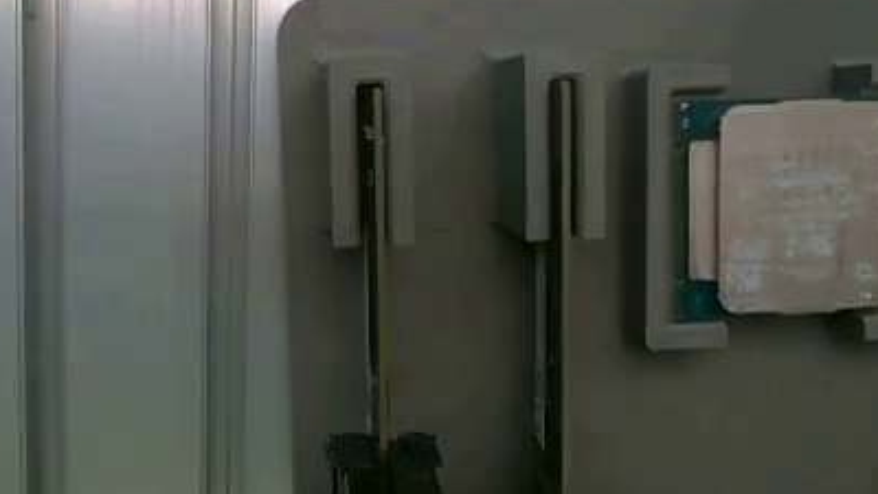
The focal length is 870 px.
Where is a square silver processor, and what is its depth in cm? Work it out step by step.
Position in the image: (811, 196)
Endpoints: (814, 102), (814, 312)
Size in pixels = 312 - 102 = 210 px
Actual size ≈ 4.3 cm
Distance from the camera = focal length · actual size / size in pixels = 870 · 4.3 / 210 = 17.8 cm
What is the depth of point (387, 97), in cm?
16.0
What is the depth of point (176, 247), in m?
0.189
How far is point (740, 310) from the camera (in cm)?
17.6
